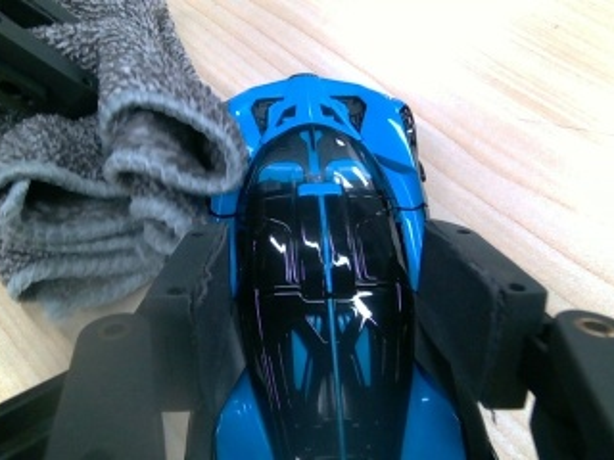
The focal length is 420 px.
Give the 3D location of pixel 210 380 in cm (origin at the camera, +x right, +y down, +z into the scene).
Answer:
(-1.8, 2.8, 7.5)

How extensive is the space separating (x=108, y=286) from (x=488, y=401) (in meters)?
0.11

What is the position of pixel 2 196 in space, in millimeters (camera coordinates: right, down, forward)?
(-78, -9, 103)

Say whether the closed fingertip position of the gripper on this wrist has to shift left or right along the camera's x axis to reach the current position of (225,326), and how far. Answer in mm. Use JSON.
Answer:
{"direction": "left", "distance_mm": 21}

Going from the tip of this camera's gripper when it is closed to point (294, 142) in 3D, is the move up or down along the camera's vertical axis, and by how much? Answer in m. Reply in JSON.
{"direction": "up", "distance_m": 0.034}

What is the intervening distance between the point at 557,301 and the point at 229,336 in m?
0.10

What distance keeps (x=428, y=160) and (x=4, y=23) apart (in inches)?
5.49

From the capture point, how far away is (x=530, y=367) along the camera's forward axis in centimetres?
6.8

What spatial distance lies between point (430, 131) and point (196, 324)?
12.7 centimetres

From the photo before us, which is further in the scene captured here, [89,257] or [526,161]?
[526,161]

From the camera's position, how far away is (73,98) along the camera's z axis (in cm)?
12.6

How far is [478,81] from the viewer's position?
0.571 feet

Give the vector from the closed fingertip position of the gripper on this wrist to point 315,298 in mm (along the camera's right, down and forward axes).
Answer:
(-2, 9, -16)

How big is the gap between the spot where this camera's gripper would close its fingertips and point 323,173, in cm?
2.5

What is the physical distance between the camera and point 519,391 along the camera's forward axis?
0.07m

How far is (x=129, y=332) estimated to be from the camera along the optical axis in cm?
6.1

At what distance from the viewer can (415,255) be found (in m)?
0.10

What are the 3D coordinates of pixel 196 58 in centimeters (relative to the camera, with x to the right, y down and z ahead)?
(-4.8, -7.5, 17.9)

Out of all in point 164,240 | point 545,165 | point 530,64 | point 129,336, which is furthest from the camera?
point 530,64

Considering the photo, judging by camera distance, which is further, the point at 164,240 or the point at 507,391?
the point at 164,240

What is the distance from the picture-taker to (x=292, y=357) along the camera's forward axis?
0.09m

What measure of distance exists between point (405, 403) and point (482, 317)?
0.110 feet

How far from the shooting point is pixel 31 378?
119 mm

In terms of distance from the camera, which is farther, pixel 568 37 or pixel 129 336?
pixel 568 37

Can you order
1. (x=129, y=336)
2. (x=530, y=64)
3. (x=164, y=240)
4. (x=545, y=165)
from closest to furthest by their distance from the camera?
(x=129, y=336), (x=164, y=240), (x=545, y=165), (x=530, y=64)

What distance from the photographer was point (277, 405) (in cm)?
9.2

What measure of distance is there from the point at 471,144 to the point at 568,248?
0.161 ft
